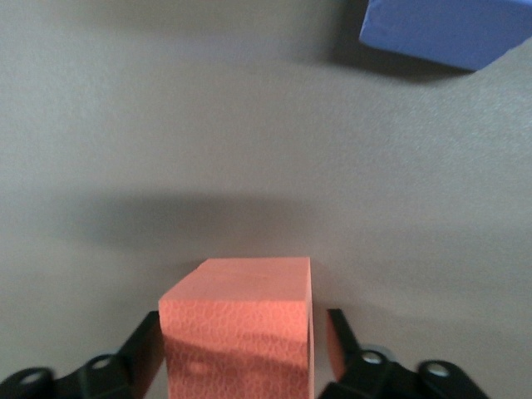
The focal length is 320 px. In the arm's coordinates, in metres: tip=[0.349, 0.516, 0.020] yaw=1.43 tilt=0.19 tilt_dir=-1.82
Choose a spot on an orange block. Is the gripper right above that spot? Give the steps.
Orange block: at (238, 328)
Spot straight below the gripper: (246, 317)
Error right in the image: about 0.009 m, after correcting for the viewing angle (in raw pixels, the point is left of the landing spot)
Error up in the image: about 0.016 m, after correcting for the viewing angle (in raw pixels, the point is below the landing spot)
Image right, in the arm's axes = (cos(yaw), sin(yaw)) = (cos(1.43), sin(1.43)) = (0.140, 0.990)
Image up, in the arm's axes = (-sin(yaw), cos(yaw)) = (-0.990, 0.140)
Move = error right * image right + error up * image up = 0.009 * (0.140, 0.990) + 0.016 * (-0.990, 0.140) = (-0.015, 0.011) m
New position = tip + move = (0.349, 0.516) + (-0.015, 0.011) = (0.334, 0.527) m
Distance to move = sqrt((-0.015)^2 + 0.011^2) = 0.019 m
Lined up (within 0.02 m)? 0.019 < 0.02, so yes
